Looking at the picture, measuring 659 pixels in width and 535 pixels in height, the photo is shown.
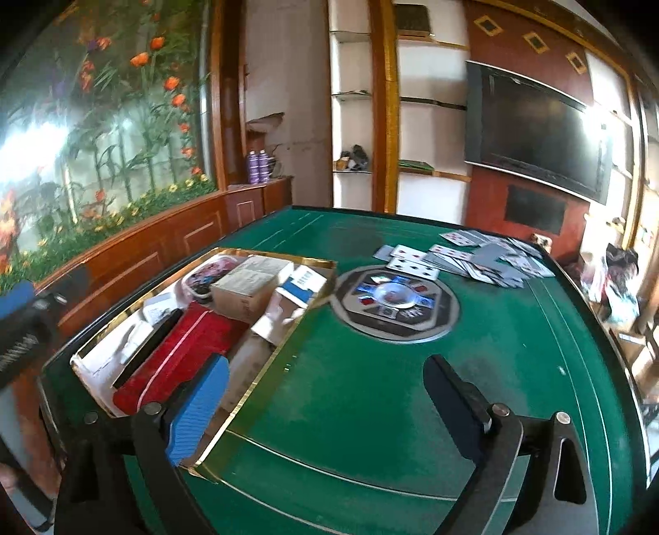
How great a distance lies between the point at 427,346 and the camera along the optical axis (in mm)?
267

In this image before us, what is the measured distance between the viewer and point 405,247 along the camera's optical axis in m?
0.495

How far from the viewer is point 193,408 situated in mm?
73

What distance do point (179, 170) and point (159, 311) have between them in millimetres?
1173

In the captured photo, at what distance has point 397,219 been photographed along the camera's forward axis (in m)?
0.673

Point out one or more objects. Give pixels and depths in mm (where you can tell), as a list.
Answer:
- green felt table [370,390]: 221 mm
- dark TV [531,127]
- tray [237,365]: 212 mm
- blue-and-white box [304,285]: 279 mm
- cardboard box [246,288]: 296 mm

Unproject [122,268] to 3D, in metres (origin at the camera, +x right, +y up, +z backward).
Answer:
(-0.847, 0.067, -0.805)

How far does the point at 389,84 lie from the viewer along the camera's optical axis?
3.738 feet

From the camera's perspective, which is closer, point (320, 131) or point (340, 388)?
point (340, 388)

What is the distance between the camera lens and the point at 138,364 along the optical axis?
21.5 cm

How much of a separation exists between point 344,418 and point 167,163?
1.368m

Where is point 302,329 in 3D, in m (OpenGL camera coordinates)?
(-0.025, -0.048, -0.265)

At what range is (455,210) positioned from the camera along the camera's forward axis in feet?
4.820

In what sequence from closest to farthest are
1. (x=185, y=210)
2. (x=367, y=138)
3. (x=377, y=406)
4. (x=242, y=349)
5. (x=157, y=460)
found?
1. (x=157, y=460)
2. (x=377, y=406)
3. (x=242, y=349)
4. (x=185, y=210)
5. (x=367, y=138)

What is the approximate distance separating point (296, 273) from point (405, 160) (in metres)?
1.494

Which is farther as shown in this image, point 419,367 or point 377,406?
point 419,367

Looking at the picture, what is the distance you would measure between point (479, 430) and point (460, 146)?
5.607 feet

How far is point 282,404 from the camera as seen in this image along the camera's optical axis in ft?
0.688
